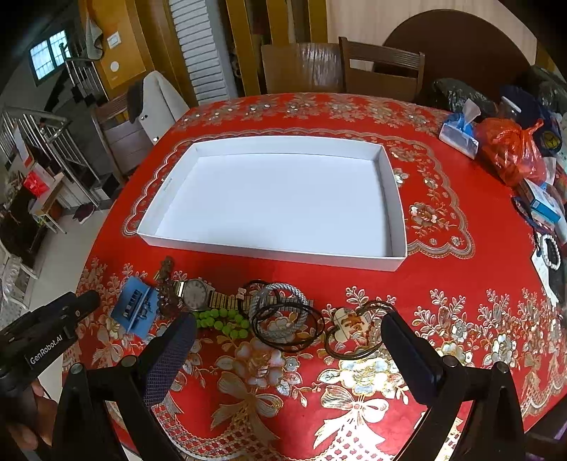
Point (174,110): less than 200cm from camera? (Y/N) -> Y
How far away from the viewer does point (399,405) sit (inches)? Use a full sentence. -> In camera coordinates, point (399,405) has a depth of 6.1in.
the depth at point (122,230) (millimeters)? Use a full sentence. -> Point (122,230) sits 303mm from the camera.
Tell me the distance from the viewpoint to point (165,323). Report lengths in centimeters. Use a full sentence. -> Relative to the camera, point (165,323) sits at a depth of 21.9cm.
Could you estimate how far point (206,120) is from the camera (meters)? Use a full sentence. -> Point (206,120) is at a depth of 0.471m.
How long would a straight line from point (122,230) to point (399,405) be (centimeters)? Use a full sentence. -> The distance of point (122,230) from point (399,405) is about 46.6cm.
